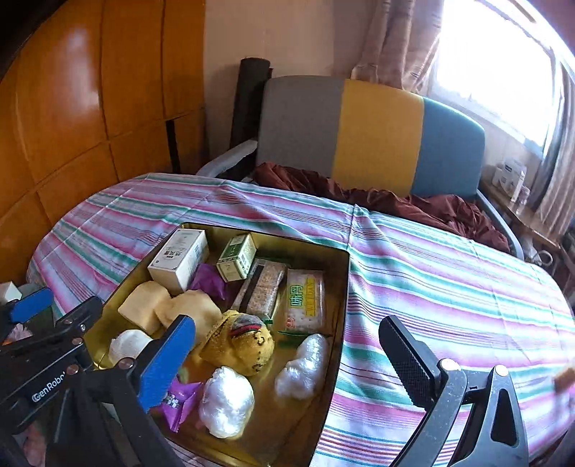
The distance from the surface at (365, 160) to the surface at (244, 205) is 67.0 cm.
Of the pair the surface at (274, 112) and the surface at (187, 179), the one farther out is the surface at (274, 112).
The estimated depth of the surface at (232, 96) from the camera is 106.6 cm.
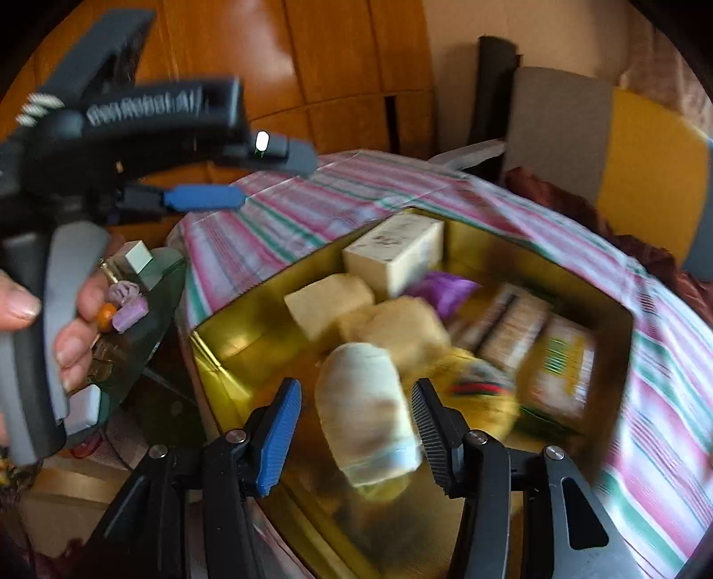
The distance from the surface at (535, 465) to the surface at (460, 110) is 142.5 cm.
Of the pair the surface at (535, 322) and the surface at (160, 230), the one farther out is the surface at (160, 230).
The estimated depth of the surface at (535, 465) from the camera is 6.4 cm.
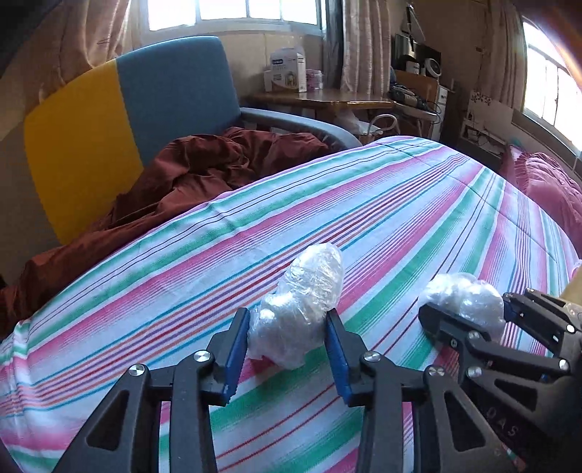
The distance from the surface at (239, 360) to the surface at (142, 288) is 12.3 cm.
Of the pair the surface at (239, 360) and the surface at (255, 198), the one farther out is the surface at (255, 198).
The estimated depth of the surface at (142, 288) from the camera is 15.5 cm.
